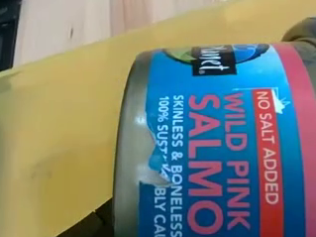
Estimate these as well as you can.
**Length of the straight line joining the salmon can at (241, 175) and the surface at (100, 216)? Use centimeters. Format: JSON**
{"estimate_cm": 4}

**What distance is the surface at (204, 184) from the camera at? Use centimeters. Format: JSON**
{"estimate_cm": 5}

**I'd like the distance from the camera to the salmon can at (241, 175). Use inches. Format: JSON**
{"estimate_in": 2}

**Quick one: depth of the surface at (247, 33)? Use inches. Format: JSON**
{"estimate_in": 7}

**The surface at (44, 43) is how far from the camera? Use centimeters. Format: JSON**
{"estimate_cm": 22}

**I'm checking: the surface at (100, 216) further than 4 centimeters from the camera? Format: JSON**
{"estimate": true}

